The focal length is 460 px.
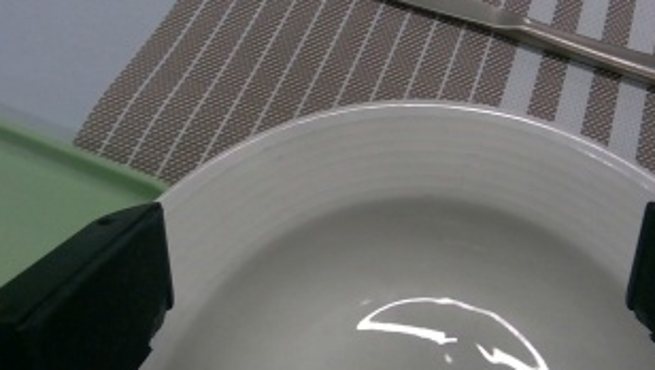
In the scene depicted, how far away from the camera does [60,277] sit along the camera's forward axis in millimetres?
65

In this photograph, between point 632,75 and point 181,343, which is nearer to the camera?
point 181,343

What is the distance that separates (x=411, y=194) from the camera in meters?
0.144

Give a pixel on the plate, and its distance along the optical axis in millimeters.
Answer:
[415, 254], 151 millimeters

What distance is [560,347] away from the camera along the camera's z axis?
0.141m

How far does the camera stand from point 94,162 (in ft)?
0.572

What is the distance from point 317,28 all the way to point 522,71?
0.296ft

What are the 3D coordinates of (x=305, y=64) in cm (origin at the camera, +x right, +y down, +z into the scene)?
(-0.9, -5.1, 19.7)

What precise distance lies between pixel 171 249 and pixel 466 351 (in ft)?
0.314

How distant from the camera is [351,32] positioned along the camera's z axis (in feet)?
0.667

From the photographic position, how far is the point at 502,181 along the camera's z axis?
5.53 inches

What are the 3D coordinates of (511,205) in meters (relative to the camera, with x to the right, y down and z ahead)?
(0.057, 0.006, 0.139)

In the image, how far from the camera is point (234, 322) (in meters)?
0.139

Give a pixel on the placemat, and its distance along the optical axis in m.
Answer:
[330, 52], 0.199 m

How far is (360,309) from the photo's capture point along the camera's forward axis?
0.149 meters

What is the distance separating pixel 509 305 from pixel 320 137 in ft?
0.267

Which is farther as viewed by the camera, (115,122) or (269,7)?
(269,7)

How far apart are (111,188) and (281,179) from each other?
0.243ft

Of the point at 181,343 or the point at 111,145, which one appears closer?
the point at 181,343
